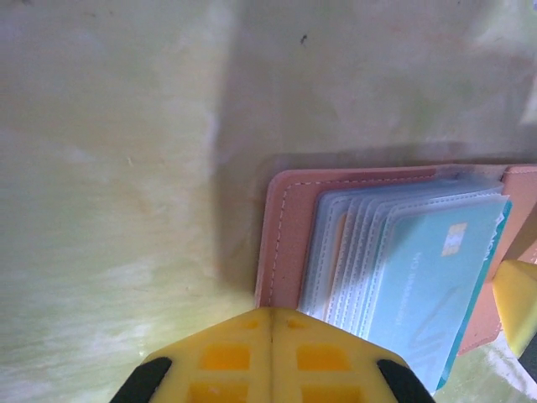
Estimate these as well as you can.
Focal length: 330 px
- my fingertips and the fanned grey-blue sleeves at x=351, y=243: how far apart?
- Around 29 mm, I'd say.
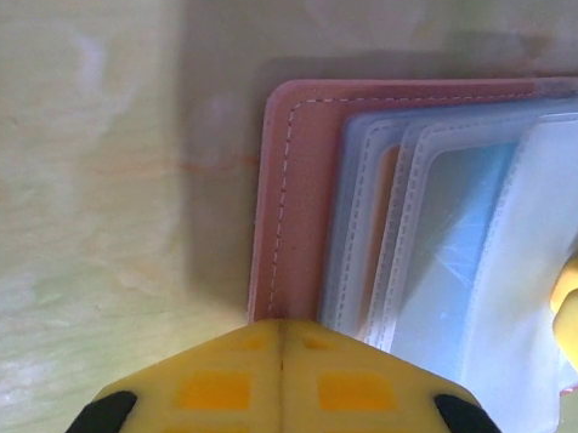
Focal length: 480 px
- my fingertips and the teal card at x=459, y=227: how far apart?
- Around 40 mm, I'd say.
